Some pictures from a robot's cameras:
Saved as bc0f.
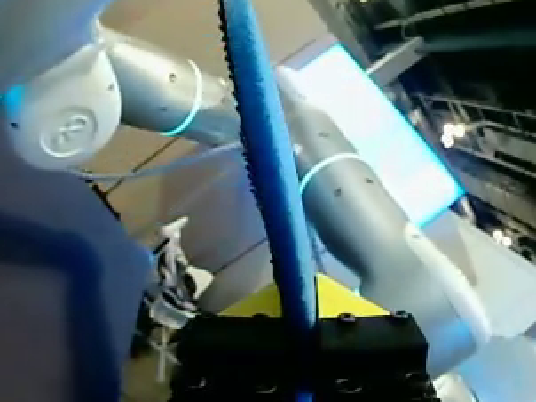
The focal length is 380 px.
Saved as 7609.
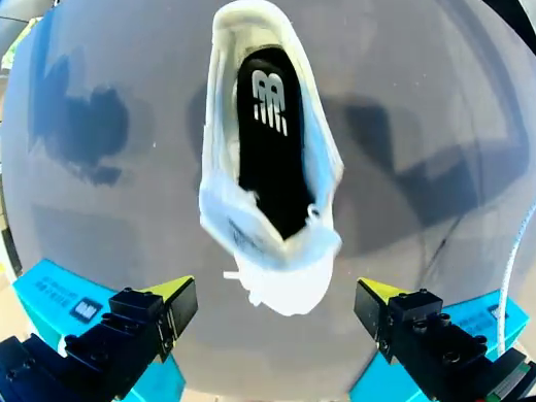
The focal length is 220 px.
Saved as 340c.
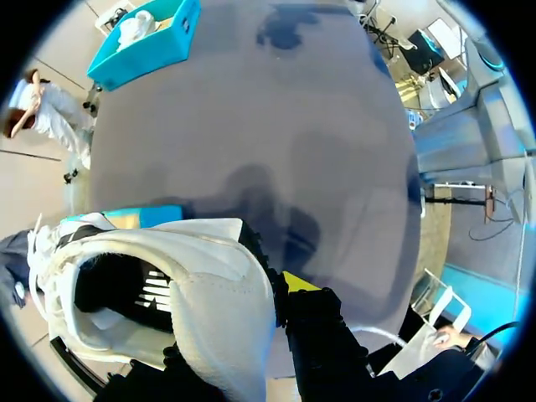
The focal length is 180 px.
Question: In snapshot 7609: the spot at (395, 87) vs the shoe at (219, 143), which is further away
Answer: spot at (395, 87)

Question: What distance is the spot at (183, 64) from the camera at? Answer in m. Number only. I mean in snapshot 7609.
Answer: 0.20

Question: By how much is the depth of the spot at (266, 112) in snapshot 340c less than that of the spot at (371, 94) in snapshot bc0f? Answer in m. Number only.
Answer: 1.43

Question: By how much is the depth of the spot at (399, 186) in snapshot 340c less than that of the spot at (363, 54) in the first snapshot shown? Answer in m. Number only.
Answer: 6.66

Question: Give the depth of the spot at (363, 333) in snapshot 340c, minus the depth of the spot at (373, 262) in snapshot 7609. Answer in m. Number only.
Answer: 0.14

